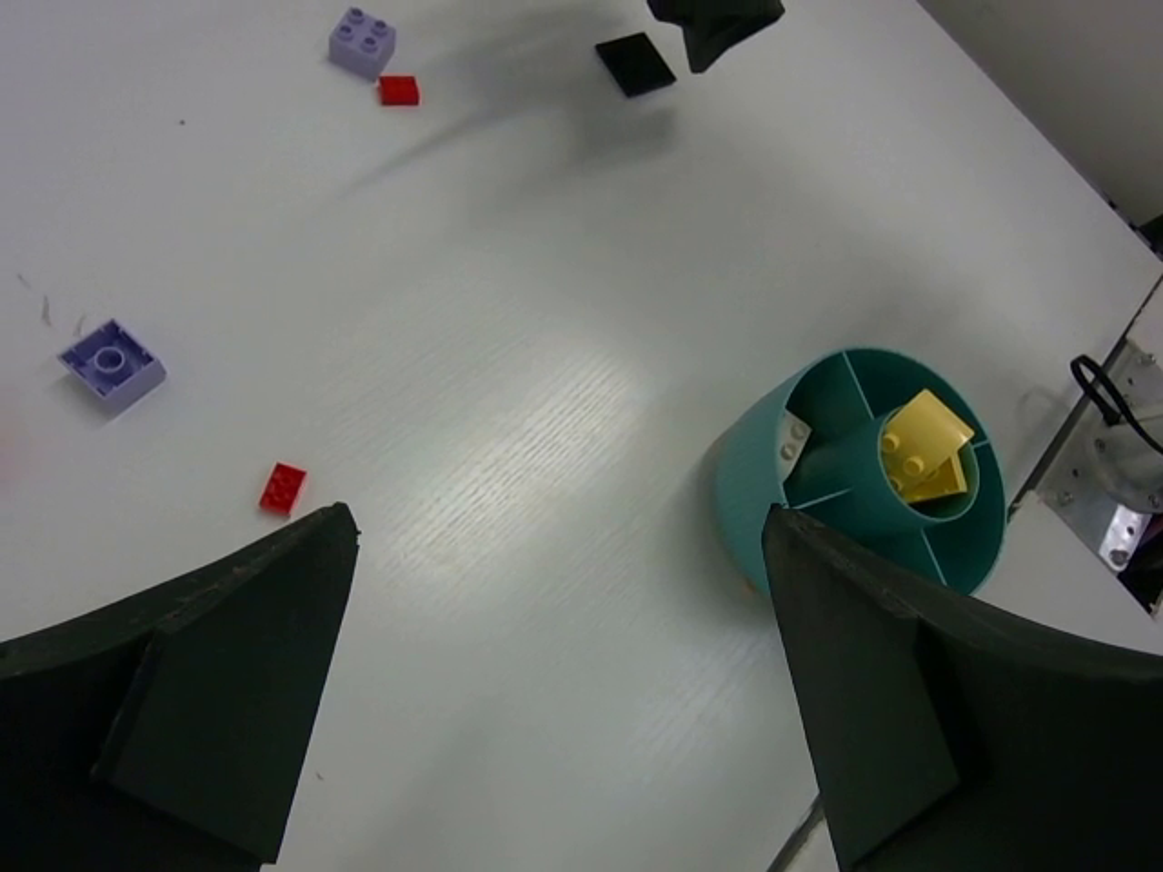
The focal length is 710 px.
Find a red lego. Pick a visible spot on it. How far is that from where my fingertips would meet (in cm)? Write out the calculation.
Where the fingertips would meet: pixel (555, 525), depth ≈ 14.9 cm
Red lego: pixel (284, 482), depth ≈ 36.7 cm
Ahead = object depth - fingertip depth = 36.7 - 14.9 = 21.8 cm
Right of the fingertips ≈ -15.0 cm
Down from the fingertips ≈ 0.5 cm
Distance = sqrt(ahead^2 + right^2 + down^2) = sqrt(21.8^2 + (-15.0)^2 + 0.5^2) = 26.5 cm
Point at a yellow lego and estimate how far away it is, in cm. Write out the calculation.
Location: (927, 435)
Opposite edges: (887, 473), (949, 410)
Span in the image = sqrt((949 - 887)^2 + (473 - 410)^2) = 88 px
Physical span ≈ 4.3 cm
Distance from the camera = focal length * physical span / span in the image = 710 * 4.3 / 88 = 34.7 cm
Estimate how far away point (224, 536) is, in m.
0.358
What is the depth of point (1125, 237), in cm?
66.3
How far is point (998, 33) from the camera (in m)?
0.707
